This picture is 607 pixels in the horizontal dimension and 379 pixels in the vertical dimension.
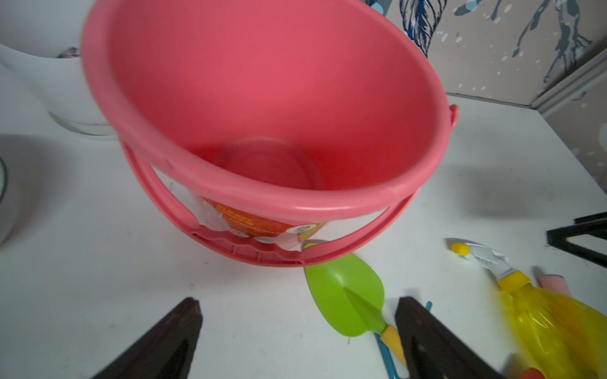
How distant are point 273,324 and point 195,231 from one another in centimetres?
12.6

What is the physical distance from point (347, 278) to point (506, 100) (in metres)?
0.75

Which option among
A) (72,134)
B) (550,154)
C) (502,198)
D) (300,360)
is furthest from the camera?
(550,154)

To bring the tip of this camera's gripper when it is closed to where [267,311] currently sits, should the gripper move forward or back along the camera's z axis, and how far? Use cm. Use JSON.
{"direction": "forward", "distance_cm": 12.2}

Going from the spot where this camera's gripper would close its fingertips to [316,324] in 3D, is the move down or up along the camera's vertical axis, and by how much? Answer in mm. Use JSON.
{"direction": "down", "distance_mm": 86}

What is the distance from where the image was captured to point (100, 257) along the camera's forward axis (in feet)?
0.67

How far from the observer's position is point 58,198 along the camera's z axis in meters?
0.22

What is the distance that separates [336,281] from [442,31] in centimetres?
53.3

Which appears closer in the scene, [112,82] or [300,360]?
[112,82]

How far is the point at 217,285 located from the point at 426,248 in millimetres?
273

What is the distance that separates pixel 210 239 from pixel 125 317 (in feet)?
0.40

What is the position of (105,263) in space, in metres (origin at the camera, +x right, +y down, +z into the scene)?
(-0.186, 0.070, 0.204)

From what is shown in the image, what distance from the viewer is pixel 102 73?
87 millimetres

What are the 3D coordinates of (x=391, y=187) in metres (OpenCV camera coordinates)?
(0.040, 0.001, 0.093)

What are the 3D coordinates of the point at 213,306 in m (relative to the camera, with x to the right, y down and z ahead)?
(-0.084, 0.111, 0.208)

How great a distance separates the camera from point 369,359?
0.717 ft

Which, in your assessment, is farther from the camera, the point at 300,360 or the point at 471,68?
the point at 471,68

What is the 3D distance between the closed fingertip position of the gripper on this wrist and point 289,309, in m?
0.15

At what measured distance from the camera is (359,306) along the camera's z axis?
236mm

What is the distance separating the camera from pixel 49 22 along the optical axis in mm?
230

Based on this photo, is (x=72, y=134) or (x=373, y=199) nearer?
(x=373, y=199)

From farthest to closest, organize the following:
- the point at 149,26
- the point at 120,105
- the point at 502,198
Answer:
the point at 502,198 > the point at 149,26 > the point at 120,105

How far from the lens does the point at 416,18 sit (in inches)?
16.87

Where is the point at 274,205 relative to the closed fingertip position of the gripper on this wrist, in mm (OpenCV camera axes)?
(-10, -43, -16)

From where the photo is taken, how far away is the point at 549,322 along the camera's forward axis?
0.847ft

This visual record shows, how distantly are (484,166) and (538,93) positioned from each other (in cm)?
45.6

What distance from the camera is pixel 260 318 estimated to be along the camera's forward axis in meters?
0.21
